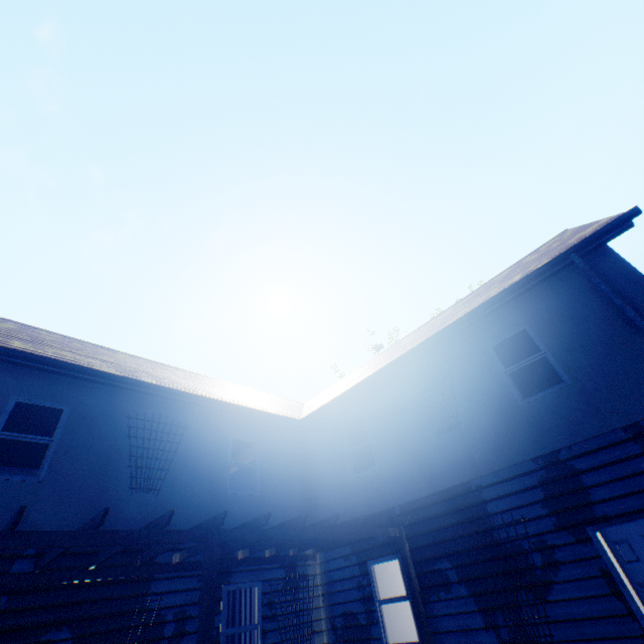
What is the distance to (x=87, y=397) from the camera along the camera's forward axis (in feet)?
24.8

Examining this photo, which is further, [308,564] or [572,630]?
[308,564]

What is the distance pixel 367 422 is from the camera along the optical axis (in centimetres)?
965

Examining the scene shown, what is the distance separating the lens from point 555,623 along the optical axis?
5.31 metres

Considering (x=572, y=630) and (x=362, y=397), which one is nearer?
(x=572, y=630)

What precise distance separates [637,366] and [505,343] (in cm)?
923

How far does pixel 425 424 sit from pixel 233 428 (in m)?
5.58

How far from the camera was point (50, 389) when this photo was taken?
7.17 metres

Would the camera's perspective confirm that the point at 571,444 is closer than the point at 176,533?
No

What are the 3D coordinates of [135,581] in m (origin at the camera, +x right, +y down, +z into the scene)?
(-3.68, 5.10, 6.34)

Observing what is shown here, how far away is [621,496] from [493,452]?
203 centimetres

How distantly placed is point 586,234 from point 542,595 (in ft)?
23.7

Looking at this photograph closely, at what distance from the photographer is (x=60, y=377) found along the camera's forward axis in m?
7.43

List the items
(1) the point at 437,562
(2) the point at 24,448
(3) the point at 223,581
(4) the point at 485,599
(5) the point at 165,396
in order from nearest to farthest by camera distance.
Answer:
(4) the point at 485,599
(1) the point at 437,562
(3) the point at 223,581
(5) the point at 165,396
(2) the point at 24,448

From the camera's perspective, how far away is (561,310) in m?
6.94

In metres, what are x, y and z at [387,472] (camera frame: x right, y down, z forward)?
(1.75, 3.99, 8.55)

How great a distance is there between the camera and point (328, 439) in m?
10.6

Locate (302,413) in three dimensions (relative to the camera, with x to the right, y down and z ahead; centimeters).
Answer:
(-85, 393, 1391)

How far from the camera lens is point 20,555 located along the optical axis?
18.1 ft

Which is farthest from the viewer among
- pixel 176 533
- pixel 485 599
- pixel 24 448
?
pixel 24 448

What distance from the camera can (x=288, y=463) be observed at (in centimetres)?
1045

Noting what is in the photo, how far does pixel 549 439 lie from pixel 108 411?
967 cm

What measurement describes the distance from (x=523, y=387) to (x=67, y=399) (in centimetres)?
1702
